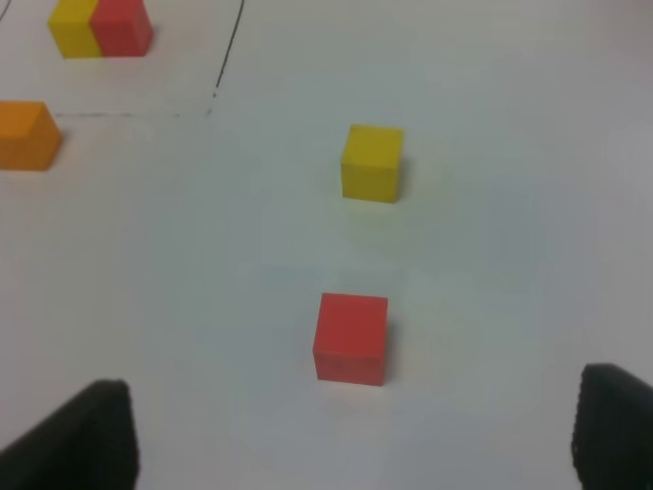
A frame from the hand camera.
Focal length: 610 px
Looking from the camera, on which side of the orange cube located at 31,137 would you fail to find the yellow block located at 370,165, right or left? Answer: left
Measuring x from the photo's centre, increasing to the left, is the orange cube located at 31,137's horizontal error negative or positive? Answer: positive
If a horizontal line sweeps up the photo from its bottom edge, which would it touch first, the red cube located at 350,336 or the yellow block located at 370,165? Answer: the red cube
